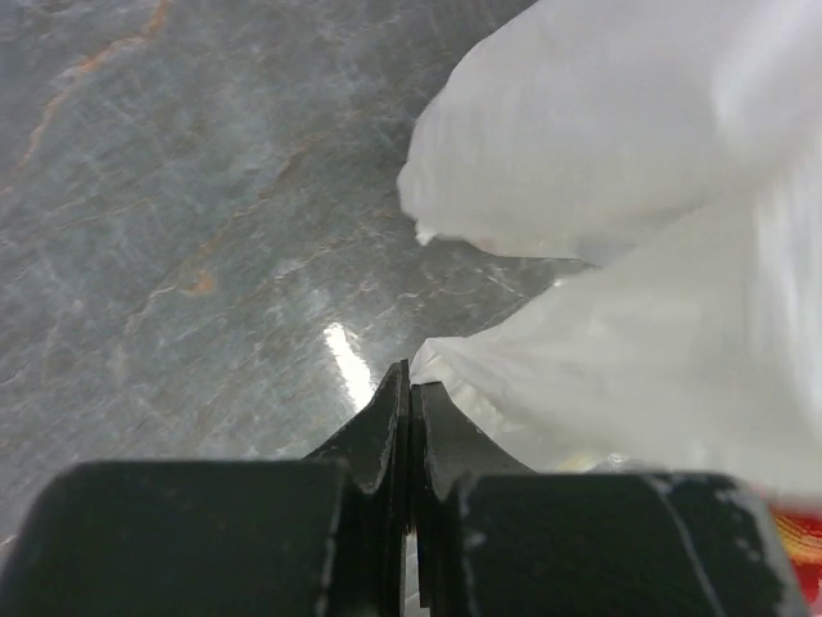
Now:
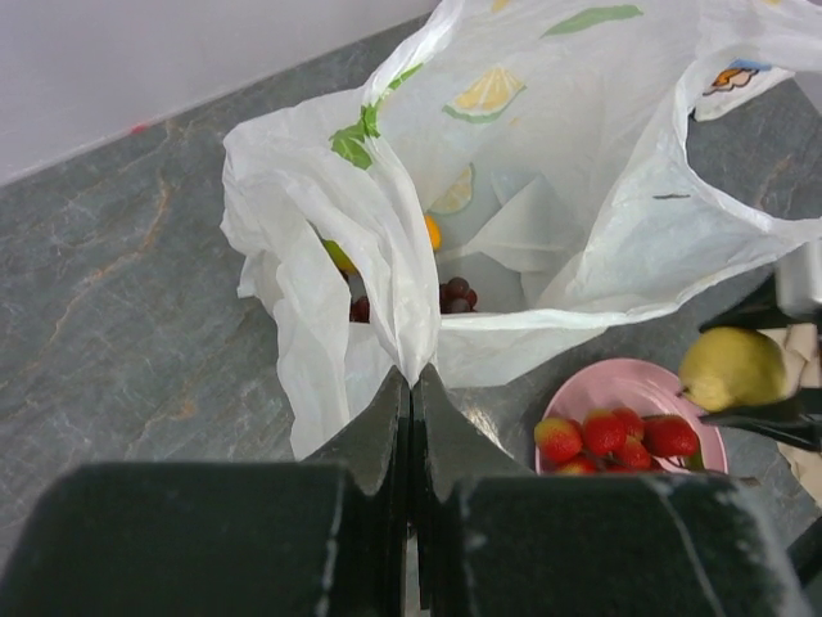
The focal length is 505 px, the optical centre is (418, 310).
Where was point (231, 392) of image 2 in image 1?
[263, 270]
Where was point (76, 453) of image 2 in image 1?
[65, 316]
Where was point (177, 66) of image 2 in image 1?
out of view
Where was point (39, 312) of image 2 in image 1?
[7, 114]
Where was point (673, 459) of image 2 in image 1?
out of view
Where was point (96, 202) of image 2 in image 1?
out of view
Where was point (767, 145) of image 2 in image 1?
out of view
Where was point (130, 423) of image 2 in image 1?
[130, 290]
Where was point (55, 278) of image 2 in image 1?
[26, 62]
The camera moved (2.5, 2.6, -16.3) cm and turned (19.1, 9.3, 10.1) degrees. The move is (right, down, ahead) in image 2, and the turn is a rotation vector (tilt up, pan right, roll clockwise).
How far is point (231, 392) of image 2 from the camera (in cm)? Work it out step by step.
Same point in image 1: (263, 270)
Lens distortion: small
With the camera's turn undone = (263, 270) rotated by (-19.1, -9.3, -10.1) degrees = (169, 483)
Disparity in y = 483 - 392 = 91 px
Pixels from centre = 483 - 310 = 173 px
Depth = (focal length * move down - pixels from centre * move ahead) / disparity = (505 * 2.6 - 173 * (-16.3)) / 91 = (1313 - (-2819.9)) / 91 = 4132.9 / 91 = 45.4 cm
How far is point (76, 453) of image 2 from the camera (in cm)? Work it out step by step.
Same point in image 1: (65, 316)
Lens distortion: small
With the camera's turn undone = (65, 316) rotated by (-19.1, -9.3, -10.1) degrees = (-92, 595)
Disparity in x = -92 - 76 = -168 px
Pixels from centre = -92 - 418 = -510 px
Depth = (focal length * move right - pixels from centre * move ahead) / disparity = (505 * 2.5 - (-510) * (-16.3)) / (-168) = (1262.5 - 8313) / (-168) = -7050.5 / (-168) = 42.0 cm
